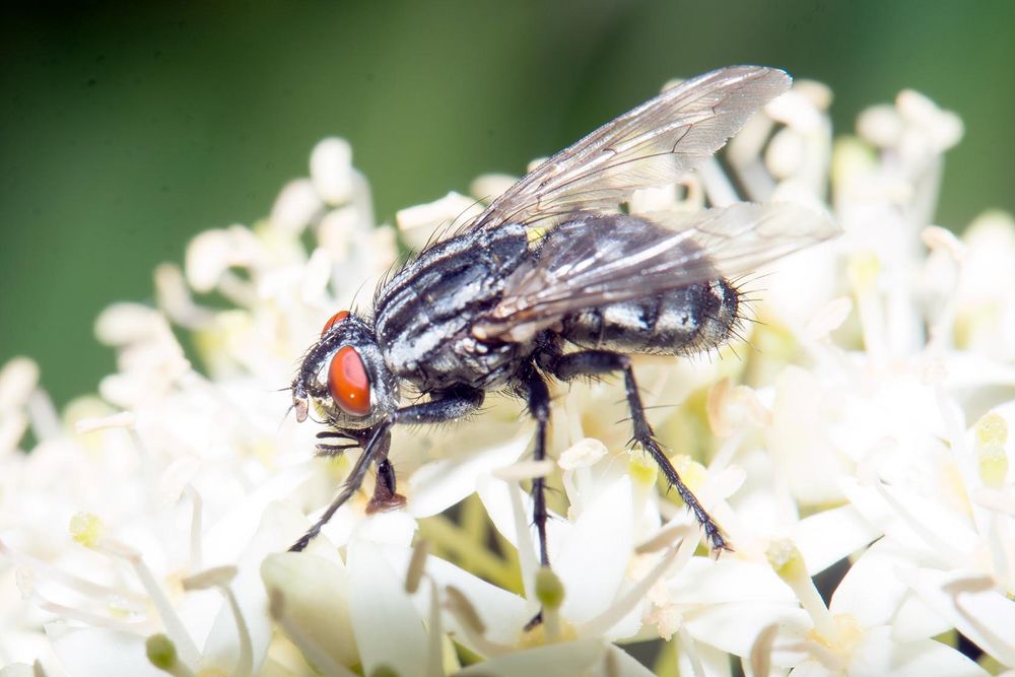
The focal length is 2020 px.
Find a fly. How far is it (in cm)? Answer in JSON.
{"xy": [558, 289], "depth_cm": 4.5}
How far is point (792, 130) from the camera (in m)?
0.06
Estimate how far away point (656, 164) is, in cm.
5.1
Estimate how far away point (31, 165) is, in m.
0.06
